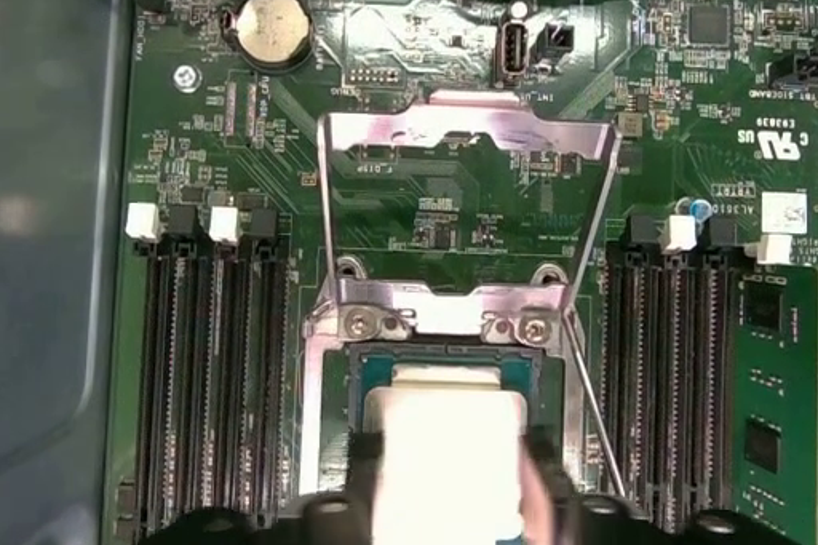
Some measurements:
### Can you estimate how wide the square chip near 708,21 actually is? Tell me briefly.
Close to 0.5in.

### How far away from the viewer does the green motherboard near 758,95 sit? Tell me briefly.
I'd estimate 7.0in.

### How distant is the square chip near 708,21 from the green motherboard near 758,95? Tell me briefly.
Straight line: 1.0in.

